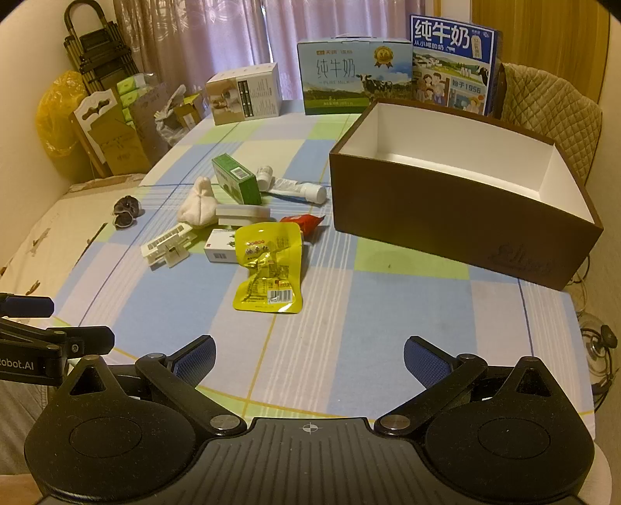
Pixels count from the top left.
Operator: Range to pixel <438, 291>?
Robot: About 31.9 cm.
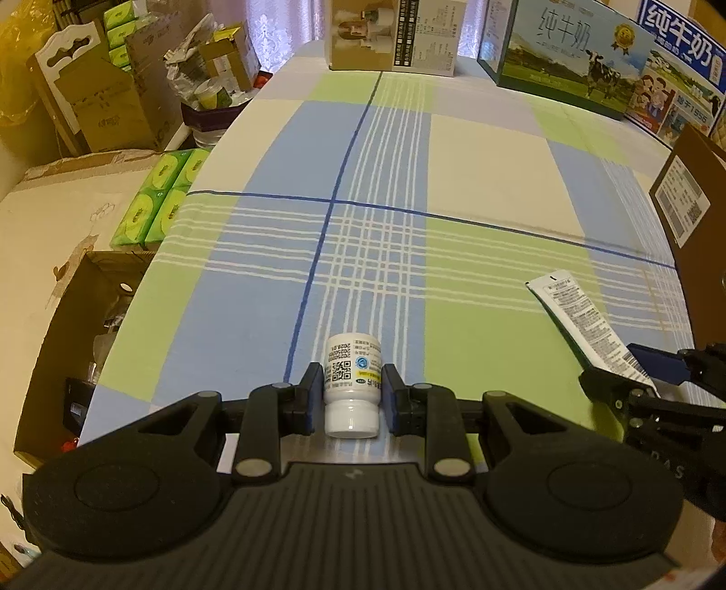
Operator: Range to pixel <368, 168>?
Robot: About 27.8 cm.
